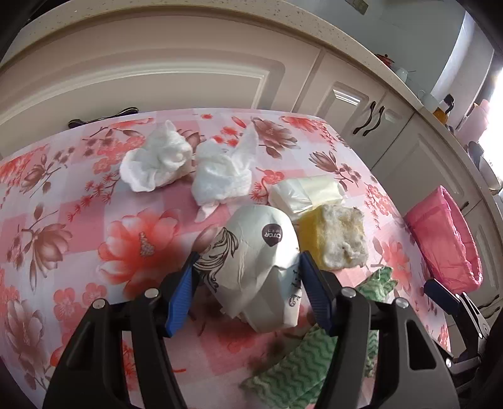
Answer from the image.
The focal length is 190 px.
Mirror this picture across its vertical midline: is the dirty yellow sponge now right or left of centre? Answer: Left.
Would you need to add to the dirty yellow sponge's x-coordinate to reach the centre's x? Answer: No.
